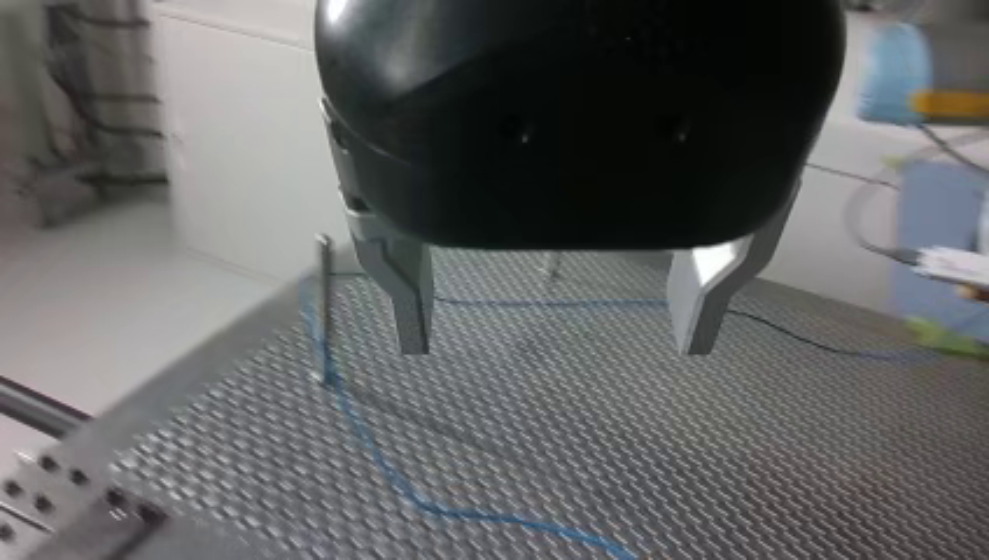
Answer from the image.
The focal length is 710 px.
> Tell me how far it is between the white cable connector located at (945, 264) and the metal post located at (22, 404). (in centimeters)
81 centimetres
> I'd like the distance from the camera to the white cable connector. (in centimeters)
58 centimetres
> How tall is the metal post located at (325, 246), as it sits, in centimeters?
15 centimetres
